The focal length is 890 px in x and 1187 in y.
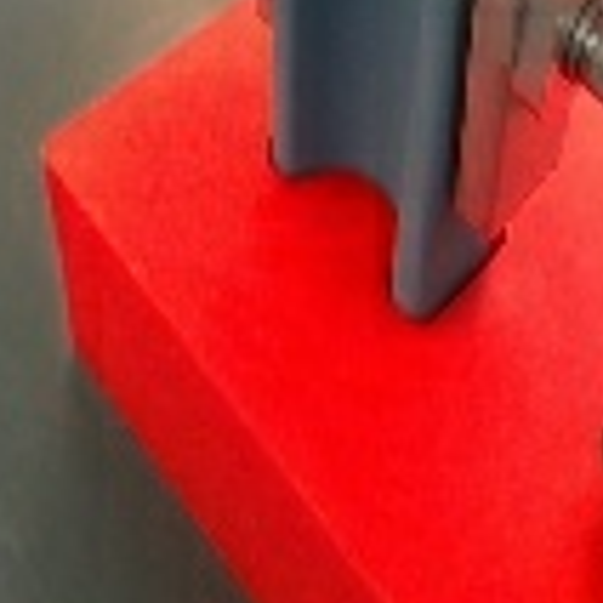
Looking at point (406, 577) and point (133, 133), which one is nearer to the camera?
point (406, 577)

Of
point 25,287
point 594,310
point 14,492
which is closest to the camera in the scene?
point 594,310

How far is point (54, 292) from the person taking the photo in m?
0.207

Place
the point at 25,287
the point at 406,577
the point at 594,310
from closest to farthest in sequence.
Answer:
the point at 406,577 < the point at 594,310 < the point at 25,287

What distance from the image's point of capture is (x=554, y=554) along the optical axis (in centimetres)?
13.3

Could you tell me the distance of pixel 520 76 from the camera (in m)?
0.109

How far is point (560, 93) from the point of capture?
4.60 inches

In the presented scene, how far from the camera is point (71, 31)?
0.244 m

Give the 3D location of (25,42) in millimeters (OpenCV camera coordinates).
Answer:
(-74, -52, 241)

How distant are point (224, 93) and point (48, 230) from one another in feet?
0.214

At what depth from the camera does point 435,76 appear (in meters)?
0.118

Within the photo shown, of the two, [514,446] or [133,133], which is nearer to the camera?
[514,446]

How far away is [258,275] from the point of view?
0.499ft

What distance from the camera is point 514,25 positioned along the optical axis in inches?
4.09

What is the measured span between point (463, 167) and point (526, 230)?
0.131 ft

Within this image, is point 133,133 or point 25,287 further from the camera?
point 25,287

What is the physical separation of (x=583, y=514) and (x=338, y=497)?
38 mm

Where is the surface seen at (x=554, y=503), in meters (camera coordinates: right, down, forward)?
(0.039, 0.023, 0.137)

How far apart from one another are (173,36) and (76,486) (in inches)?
4.07

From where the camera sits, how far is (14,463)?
0.188 m

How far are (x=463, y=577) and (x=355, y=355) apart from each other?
0.032 m

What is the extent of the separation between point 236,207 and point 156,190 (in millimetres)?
14

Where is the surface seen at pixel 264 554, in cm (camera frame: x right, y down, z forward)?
(-0.6, 3.4, 16.1)
